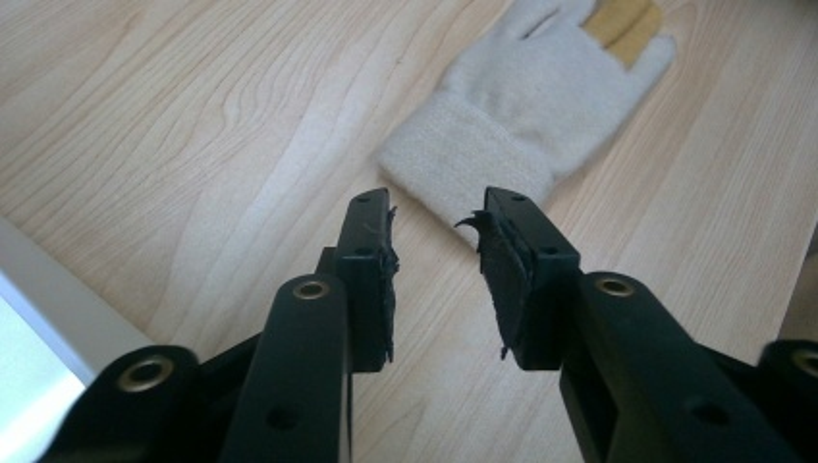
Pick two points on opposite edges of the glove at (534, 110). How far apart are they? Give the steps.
True span: about 8.4 cm
Opposite edges: (470, 46), (585, 160)
Span in pixels = sqrt((585 - 470)^2 + (160 - 46)^2) = 162 px
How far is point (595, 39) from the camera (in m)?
0.223
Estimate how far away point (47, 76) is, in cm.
19.7
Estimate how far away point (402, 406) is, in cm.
16.6
